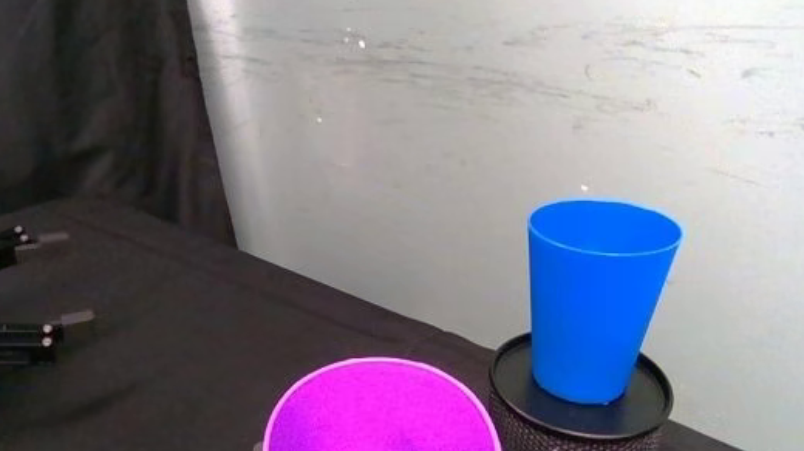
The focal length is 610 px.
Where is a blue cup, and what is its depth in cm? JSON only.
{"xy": [600, 332], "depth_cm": 25.9}
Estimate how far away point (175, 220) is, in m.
1.021
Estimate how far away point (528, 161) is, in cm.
72.8
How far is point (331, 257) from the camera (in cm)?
102.7
